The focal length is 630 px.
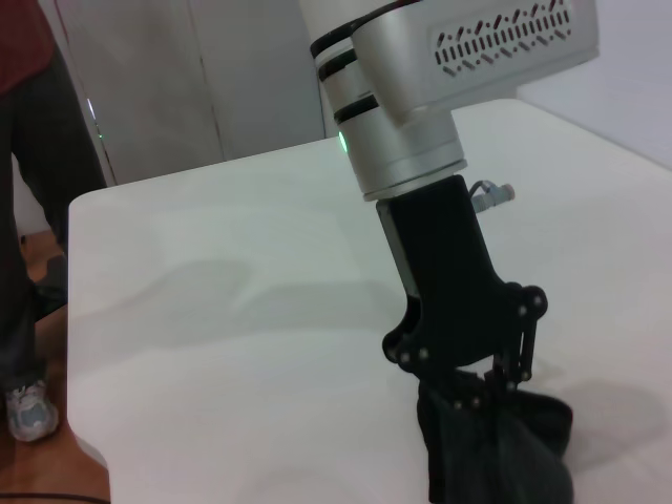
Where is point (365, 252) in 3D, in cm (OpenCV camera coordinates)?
(2.1, -0.1, 58.4)

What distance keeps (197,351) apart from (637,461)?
1.008 feet

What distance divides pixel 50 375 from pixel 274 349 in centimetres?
126.8

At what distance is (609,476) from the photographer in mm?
365

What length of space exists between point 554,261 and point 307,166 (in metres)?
0.324

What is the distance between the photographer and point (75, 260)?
61.5 centimetres

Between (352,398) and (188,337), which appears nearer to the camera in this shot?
(352,398)

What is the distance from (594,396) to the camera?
41.6 cm

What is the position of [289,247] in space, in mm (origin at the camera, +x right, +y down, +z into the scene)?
(-51, -6, 603)

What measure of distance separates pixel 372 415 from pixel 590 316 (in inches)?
7.44

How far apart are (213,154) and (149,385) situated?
5.394 ft

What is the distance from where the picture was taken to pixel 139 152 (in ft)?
6.368

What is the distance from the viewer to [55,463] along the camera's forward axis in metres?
1.369

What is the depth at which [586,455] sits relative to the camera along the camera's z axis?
379 millimetres

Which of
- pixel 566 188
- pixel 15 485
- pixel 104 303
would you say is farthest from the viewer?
pixel 15 485

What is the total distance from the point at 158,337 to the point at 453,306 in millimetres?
283

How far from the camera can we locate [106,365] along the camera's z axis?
482 millimetres

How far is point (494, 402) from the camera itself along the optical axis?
0.323 metres

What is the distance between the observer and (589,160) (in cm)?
69.6

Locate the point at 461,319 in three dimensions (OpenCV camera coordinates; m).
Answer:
(0.058, 0.032, 0.312)

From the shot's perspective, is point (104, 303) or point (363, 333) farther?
point (104, 303)

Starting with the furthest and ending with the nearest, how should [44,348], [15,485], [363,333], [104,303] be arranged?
1. [44,348]
2. [15,485]
3. [104,303]
4. [363,333]

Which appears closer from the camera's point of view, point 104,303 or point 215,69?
point 104,303
